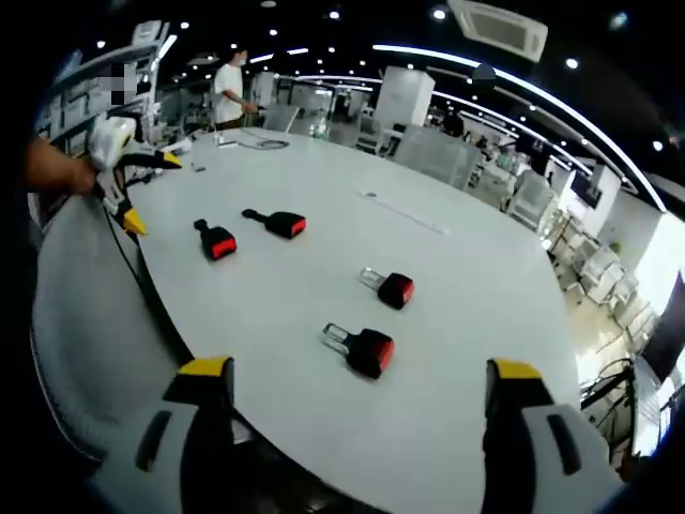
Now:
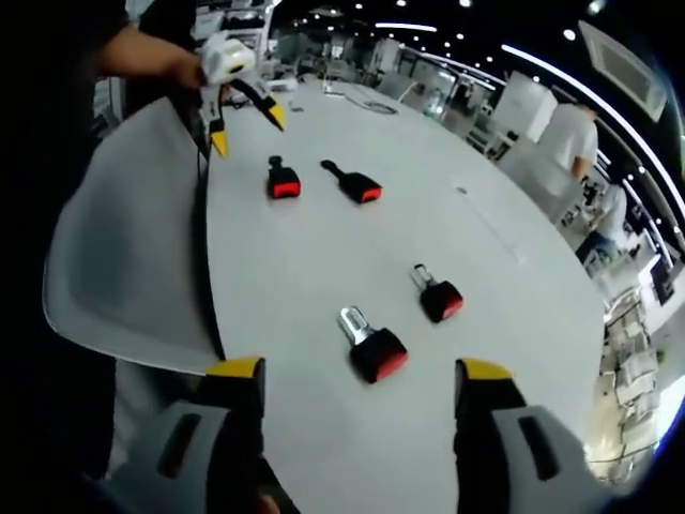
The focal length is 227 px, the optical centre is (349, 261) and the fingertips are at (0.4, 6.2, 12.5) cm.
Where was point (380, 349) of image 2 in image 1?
[369, 347]
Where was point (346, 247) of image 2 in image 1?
[296, 279]
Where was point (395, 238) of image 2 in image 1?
[332, 255]
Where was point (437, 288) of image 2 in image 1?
[388, 282]
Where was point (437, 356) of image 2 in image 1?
[415, 334]
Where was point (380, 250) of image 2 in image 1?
[325, 270]
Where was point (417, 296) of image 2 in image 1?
[374, 294]
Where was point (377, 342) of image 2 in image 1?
[364, 344]
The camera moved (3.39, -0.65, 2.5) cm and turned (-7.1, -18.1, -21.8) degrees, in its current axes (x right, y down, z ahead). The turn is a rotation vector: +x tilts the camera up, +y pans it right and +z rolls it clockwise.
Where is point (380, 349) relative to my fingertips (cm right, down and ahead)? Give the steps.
Same point in image 1: (369, 347)
Lens distortion: too large to triangulate
Depth by eye: about 21.6 cm
Right of the camera: about 3.1 cm
Down from the camera: about 8.9 cm
Offset = (right, down, depth) - fingertips = (3.1, 8.9, 21.6) - (0.4, 6.2, 12.5) = (2.7, 2.7, 9.1) cm
Between the fingers? no
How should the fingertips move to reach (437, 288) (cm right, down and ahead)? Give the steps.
Same point in image 1: (388, 282)
Lens distortion: too large to triangulate
Depth by eye: about 28.4 cm
Right of the camera: about 11.6 cm
Down from the camera: about 3.6 cm
Offset = (right, down, depth) - fingertips = (11.6, 3.6, 28.4) - (0.4, 6.2, 12.5) = (11.2, -2.6, 15.9) cm
Between the fingers? no
